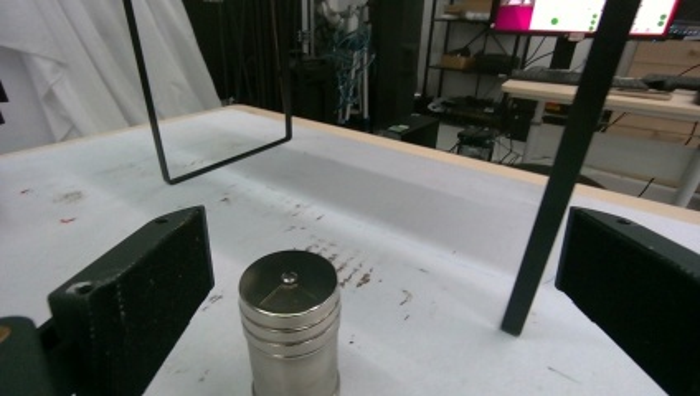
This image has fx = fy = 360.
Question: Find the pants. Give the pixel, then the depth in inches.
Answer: not visible

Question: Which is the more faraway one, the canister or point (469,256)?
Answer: point (469,256)

